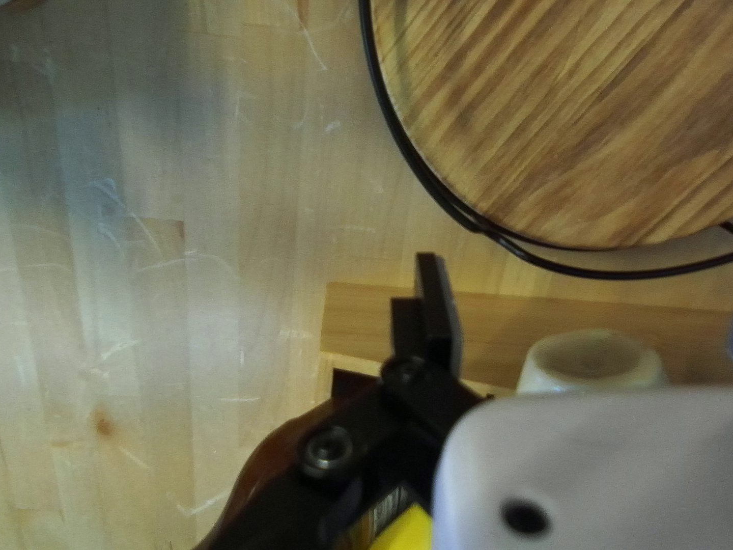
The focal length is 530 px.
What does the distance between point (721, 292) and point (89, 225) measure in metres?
0.344

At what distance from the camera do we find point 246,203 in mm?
268

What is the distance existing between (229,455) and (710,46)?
1.096 feet

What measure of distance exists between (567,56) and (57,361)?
1.003ft

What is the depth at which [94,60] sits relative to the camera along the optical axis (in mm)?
238

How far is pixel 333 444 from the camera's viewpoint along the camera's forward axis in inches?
4.06

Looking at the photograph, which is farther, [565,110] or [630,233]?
[630,233]

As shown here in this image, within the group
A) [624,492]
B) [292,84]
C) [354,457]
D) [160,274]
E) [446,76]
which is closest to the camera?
[624,492]

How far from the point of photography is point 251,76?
24.2 cm

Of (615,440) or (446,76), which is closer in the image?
(615,440)

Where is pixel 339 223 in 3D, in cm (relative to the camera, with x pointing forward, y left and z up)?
(27.5, 1.4, 2.6)

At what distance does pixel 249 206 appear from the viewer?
0.883 feet

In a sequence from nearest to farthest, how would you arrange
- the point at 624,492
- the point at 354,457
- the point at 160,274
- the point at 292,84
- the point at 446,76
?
the point at 624,492, the point at 354,457, the point at 446,76, the point at 292,84, the point at 160,274

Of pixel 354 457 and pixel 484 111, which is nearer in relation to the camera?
pixel 354 457

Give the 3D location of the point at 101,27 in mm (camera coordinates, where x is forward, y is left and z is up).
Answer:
(232, 115, 108)

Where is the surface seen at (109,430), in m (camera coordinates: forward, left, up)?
(0.328, 0.156, -0.094)

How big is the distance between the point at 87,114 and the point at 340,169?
0.119 meters

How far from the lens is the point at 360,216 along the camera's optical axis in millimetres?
273

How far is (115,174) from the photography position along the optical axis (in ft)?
0.854

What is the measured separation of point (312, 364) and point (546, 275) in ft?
0.463

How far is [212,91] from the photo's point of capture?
24.5 centimetres

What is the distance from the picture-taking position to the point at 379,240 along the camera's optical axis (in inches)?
10.99

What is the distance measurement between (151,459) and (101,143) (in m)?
0.197
